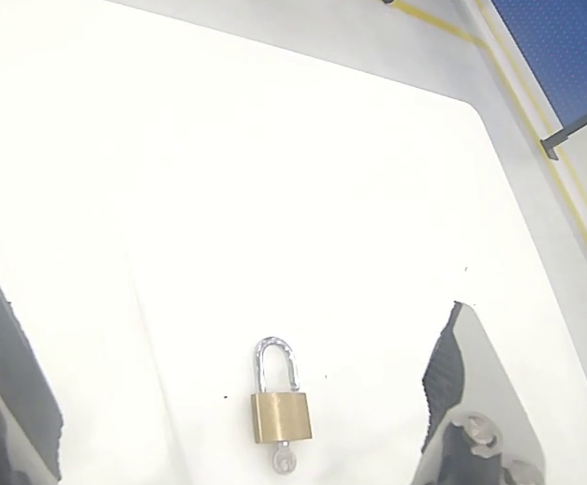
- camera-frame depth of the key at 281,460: 29.6 cm
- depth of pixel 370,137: 54.5 cm
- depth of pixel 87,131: 31.8 cm
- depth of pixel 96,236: 28.8 cm
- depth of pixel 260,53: 48.4 cm
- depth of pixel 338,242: 43.3 cm
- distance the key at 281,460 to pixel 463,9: 361.2 cm
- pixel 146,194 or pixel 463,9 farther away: pixel 463,9
